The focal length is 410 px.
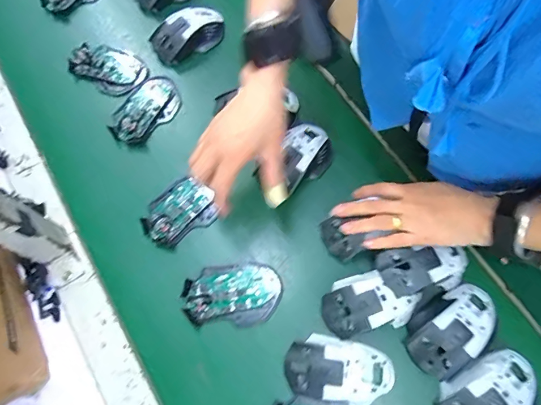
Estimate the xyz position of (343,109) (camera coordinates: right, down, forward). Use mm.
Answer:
(106, -136, 599)

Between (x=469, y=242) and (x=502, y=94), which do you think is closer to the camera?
(x=502, y=94)

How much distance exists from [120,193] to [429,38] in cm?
54.9

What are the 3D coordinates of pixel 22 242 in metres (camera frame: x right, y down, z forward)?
(-0.267, 0.043, 0.450)

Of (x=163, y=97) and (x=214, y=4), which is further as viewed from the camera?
(x=214, y=4)

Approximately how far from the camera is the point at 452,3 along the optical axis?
246 mm

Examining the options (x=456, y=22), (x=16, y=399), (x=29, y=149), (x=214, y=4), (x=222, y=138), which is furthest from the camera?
(x=214, y=4)

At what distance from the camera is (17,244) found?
1.466ft

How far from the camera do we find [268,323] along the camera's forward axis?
19.28 inches

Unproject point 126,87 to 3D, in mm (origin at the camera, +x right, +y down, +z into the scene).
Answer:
(-210, -169, 608)

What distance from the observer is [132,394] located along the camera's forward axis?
46.6cm

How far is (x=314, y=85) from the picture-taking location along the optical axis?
586mm

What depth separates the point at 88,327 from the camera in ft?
1.615

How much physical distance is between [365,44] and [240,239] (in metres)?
0.290

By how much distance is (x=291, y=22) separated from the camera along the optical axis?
15.41 inches

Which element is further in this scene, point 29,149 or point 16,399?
point 29,149

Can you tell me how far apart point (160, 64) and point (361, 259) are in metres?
0.407

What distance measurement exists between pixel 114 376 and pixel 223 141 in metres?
0.296

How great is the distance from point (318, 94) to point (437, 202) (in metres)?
0.236

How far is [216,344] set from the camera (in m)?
0.479

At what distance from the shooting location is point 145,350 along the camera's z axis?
1.572 ft

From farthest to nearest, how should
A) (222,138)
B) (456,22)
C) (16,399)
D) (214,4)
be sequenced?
(214,4) → (16,399) → (222,138) → (456,22)

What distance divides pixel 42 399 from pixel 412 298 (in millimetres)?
431
